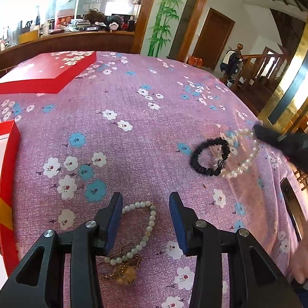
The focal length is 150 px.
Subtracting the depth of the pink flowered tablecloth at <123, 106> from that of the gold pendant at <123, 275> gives -15.1 centimetres.
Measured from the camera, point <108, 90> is 26.6 centimetres away.
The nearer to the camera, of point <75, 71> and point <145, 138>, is point <145, 138>.
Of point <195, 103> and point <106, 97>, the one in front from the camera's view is point <106, 97>.
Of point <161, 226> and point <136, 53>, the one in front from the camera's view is point <161, 226>.
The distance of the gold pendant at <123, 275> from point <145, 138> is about 17.3 centimetres.
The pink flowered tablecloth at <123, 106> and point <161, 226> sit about 20.0 centimetres from each other.
